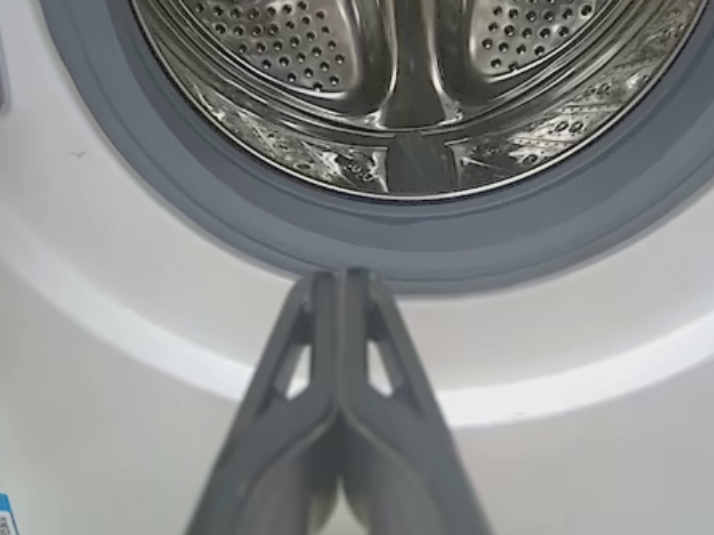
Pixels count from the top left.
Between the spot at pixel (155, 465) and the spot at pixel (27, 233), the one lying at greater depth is the spot at pixel (155, 465).
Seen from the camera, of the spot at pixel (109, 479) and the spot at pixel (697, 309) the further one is the spot at pixel (109, 479).
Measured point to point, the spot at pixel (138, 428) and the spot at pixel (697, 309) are 32 cm apart.
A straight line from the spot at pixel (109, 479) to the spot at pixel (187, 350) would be 11 cm long.
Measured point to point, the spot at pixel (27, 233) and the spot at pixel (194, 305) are 9 cm apart.
